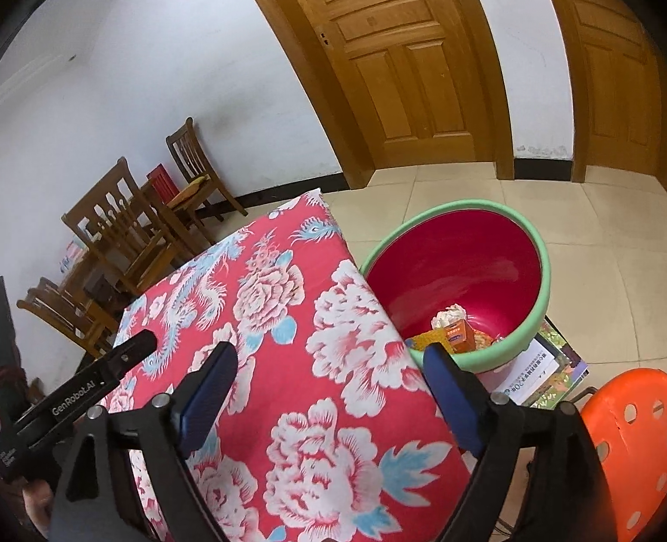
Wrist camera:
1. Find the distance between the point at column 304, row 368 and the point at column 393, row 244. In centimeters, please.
22.5 cm
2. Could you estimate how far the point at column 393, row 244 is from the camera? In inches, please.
15.0 in
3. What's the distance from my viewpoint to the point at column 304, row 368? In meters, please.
0.243 m
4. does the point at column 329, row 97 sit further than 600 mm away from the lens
Yes
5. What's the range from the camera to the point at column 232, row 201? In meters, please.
1.899 m
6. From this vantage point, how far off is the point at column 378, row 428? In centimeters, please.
17.8 cm
